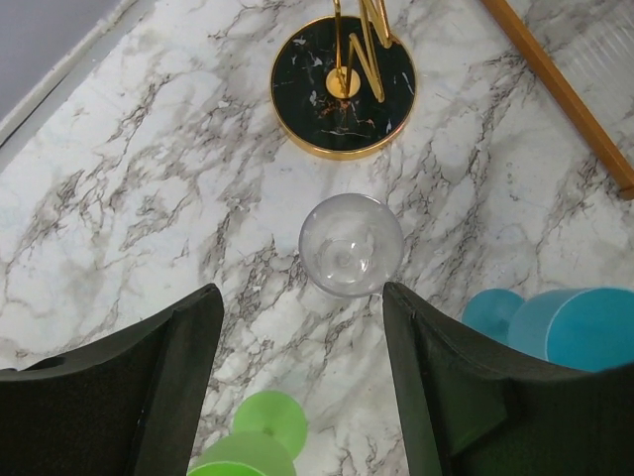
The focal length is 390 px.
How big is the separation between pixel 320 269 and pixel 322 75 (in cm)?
28.2

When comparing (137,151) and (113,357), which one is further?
(137,151)

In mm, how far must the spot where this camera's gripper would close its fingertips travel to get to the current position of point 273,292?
260

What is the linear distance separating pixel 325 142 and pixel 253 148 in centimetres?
8.1

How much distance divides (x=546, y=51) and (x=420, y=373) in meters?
0.465

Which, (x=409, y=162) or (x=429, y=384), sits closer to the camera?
(x=429, y=384)

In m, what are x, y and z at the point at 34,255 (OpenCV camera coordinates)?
(-0.309, 0.013, 0.415)

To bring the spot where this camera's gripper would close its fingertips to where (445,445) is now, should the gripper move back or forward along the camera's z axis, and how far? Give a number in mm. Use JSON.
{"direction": "back", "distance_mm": 69}

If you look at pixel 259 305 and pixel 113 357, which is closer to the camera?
pixel 113 357

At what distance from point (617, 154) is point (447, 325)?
15.75 inches

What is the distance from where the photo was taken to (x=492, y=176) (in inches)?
16.17

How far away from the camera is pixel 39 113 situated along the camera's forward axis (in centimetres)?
43.6

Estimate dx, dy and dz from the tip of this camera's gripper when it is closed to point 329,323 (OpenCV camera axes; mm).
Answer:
(16, 64, 249)

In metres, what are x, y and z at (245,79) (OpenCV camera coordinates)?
(-0.084, -0.181, 0.430)

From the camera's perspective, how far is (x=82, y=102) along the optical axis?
43.3cm

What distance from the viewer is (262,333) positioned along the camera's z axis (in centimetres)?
39.9

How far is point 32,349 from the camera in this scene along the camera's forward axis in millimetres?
404

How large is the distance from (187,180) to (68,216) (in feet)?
0.446

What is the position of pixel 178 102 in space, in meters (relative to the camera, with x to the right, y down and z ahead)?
(-0.158, -0.156, 0.429)

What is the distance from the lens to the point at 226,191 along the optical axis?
41.6 centimetres

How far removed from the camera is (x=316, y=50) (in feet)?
1.346

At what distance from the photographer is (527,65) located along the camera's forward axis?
42.2 centimetres

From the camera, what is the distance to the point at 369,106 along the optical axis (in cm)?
40.2

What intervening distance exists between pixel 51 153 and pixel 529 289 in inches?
21.12

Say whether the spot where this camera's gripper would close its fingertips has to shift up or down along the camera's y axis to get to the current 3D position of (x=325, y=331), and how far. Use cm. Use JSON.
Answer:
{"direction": "down", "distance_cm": 7.2}
